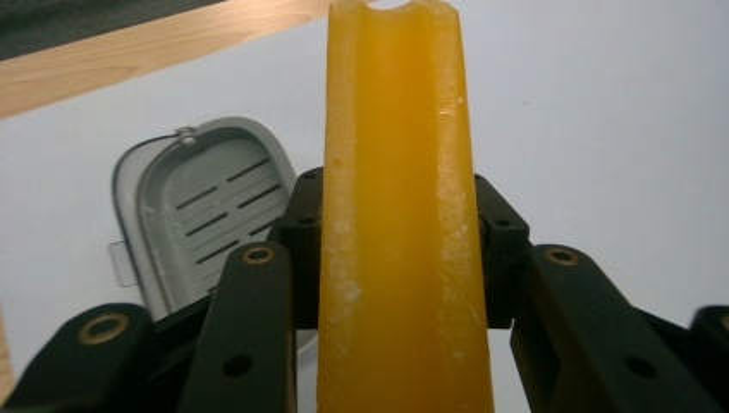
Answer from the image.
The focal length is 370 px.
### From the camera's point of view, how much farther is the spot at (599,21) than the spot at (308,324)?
The gap is 23.8 cm.

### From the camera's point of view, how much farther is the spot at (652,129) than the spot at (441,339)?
The gap is 21.9 cm.

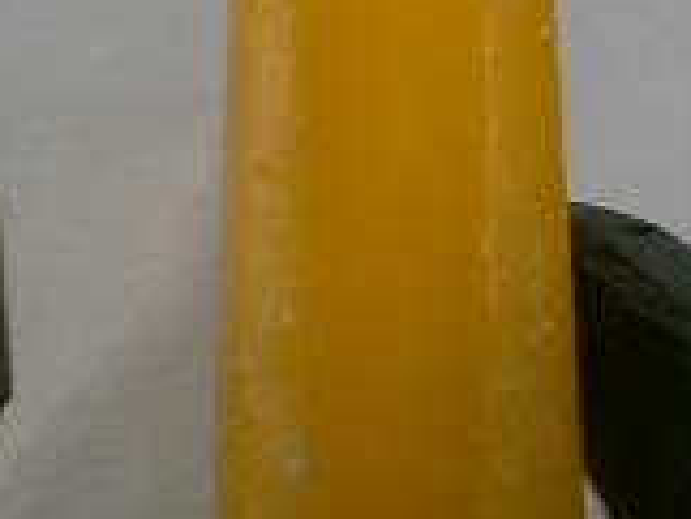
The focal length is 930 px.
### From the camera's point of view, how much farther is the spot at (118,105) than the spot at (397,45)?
The gap is 6.5 cm.

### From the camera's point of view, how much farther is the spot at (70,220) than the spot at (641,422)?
The gap is 5.8 cm.

